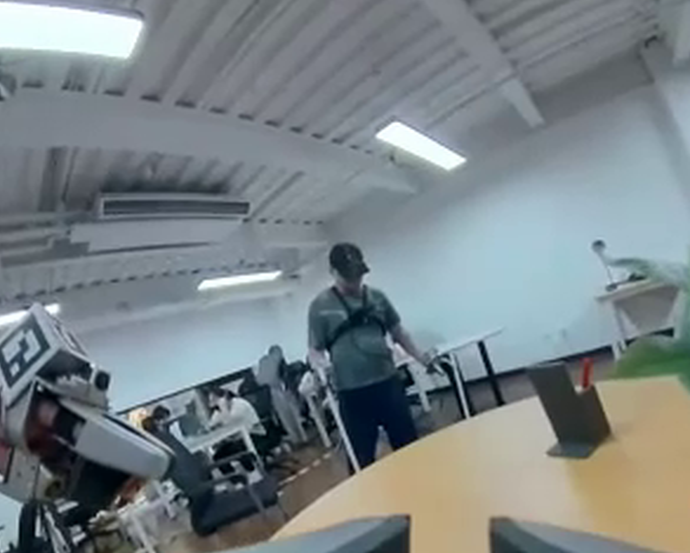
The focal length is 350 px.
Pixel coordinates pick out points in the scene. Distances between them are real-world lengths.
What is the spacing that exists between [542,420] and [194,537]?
341.4 centimetres

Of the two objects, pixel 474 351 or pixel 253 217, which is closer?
pixel 474 351

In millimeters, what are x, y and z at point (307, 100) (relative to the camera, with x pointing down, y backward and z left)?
(-1432, -2892, 346)

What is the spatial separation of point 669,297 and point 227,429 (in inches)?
186.00

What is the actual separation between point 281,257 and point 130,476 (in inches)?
235.81

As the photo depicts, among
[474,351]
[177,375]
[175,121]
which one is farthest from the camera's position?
[177,375]

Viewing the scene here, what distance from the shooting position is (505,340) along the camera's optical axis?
3919 millimetres

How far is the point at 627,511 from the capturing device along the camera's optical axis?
0.256 metres

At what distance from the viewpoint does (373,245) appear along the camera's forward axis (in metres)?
5.084

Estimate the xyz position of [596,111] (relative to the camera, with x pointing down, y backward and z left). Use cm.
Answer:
(-189.7, -307.4, -253.4)

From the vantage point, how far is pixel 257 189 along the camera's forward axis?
4.080m

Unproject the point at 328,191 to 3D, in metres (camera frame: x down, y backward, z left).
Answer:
(-1.080, -4.658, 0.225)

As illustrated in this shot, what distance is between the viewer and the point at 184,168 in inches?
127.99

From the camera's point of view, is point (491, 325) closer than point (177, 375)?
Yes

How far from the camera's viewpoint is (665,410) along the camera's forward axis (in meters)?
0.412

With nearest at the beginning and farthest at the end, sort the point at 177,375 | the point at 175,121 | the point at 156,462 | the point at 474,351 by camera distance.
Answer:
the point at 156,462, the point at 175,121, the point at 474,351, the point at 177,375

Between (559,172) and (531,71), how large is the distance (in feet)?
3.665

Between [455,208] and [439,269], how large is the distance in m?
0.800

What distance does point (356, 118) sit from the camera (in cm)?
331.1

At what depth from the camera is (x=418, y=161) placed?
171.41 inches

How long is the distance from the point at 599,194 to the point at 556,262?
2.904ft

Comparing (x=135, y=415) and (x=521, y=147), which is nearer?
(x=521, y=147)

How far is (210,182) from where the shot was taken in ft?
11.824
